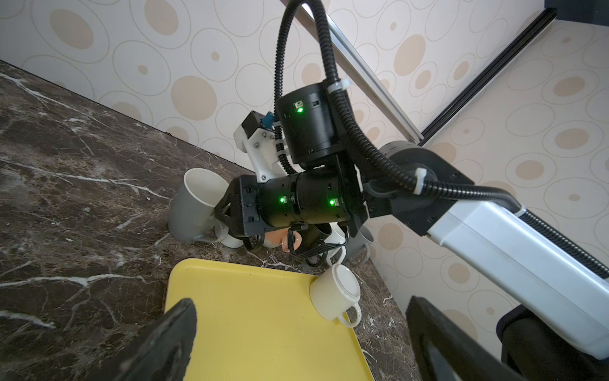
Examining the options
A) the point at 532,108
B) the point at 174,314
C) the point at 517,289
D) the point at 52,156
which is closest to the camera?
the point at 174,314

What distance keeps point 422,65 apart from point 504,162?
0.390 metres

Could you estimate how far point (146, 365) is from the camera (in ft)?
0.214

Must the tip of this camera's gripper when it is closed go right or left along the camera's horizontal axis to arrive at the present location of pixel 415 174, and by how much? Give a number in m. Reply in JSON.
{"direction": "right", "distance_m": 0.085}

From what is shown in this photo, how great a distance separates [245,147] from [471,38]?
83.8 centimetres

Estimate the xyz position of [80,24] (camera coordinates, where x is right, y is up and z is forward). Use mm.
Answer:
(-417, 295, 401)

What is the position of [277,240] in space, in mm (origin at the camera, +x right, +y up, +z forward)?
(-53, -100, 467)

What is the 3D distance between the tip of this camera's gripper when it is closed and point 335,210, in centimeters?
11.7

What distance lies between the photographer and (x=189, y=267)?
336 mm

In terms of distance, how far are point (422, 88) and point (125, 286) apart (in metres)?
0.918

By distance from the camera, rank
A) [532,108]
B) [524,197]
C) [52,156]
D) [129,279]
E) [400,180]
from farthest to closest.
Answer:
1. [532,108]
2. [524,197]
3. [52,156]
4. [129,279]
5. [400,180]

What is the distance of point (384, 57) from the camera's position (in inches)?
24.69

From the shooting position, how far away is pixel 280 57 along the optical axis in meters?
0.224

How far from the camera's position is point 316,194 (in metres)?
0.207

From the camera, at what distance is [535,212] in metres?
0.600

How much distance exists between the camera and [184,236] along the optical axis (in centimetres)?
35.5

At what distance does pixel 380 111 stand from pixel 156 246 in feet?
2.449

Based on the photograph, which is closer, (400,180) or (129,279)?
(400,180)

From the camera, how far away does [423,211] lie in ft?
0.597

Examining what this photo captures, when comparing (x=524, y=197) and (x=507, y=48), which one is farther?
(x=507, y=48)

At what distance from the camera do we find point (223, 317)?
1.050ft

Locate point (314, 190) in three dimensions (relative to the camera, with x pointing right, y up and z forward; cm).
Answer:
(1.2, 0.1, 20.9)

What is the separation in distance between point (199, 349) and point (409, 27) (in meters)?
0.822

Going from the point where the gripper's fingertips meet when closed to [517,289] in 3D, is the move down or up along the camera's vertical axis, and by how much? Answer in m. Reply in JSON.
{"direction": "down", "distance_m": 0.025}

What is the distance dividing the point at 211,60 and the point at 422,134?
781 mm

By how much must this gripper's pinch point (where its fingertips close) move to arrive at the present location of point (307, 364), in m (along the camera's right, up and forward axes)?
(0.011, -0.222, 0.265)

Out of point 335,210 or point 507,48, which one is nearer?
point 335,210
